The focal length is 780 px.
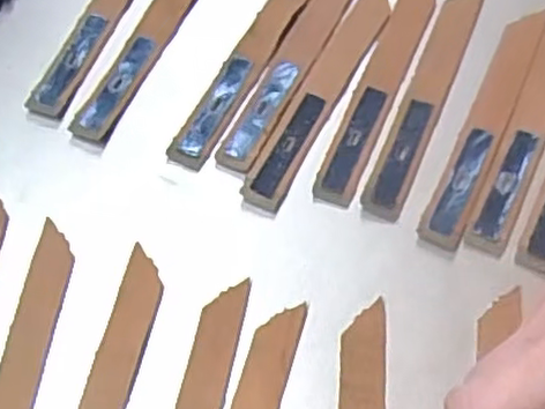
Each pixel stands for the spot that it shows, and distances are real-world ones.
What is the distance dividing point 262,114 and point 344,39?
54mm

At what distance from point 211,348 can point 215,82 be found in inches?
4.72

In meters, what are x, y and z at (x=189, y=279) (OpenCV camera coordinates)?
(-0.032, 0.029, 0.304)

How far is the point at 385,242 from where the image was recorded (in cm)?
31.1

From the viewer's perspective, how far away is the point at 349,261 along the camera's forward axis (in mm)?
308

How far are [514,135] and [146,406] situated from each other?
0.185 m

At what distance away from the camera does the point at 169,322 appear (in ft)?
0.970

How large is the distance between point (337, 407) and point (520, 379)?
0.075 m

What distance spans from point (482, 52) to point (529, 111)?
0.116 ft

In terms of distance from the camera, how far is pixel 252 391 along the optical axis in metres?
0.283

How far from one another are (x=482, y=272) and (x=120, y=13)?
20.0 cm

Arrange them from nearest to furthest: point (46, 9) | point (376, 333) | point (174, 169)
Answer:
point (376, 333) < point (174, 169) < point (46, 9)

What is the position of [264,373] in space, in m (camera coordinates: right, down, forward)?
(-0.003, 0.062, 0.286)

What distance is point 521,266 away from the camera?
0.305 meters

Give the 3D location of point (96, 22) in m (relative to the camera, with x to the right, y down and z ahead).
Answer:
(-0.081, -0.084, 0.363)

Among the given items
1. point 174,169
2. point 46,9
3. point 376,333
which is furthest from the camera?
point 46,9

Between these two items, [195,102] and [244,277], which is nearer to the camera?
[244,277]

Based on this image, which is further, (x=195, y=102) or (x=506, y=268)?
(x=195, y=102)

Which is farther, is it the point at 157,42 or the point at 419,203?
the point at 157,42

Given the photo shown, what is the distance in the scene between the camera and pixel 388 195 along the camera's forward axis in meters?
0.318

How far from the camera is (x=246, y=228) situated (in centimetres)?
31.4

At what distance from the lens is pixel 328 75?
34.5cm

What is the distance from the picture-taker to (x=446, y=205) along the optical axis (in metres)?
0.314
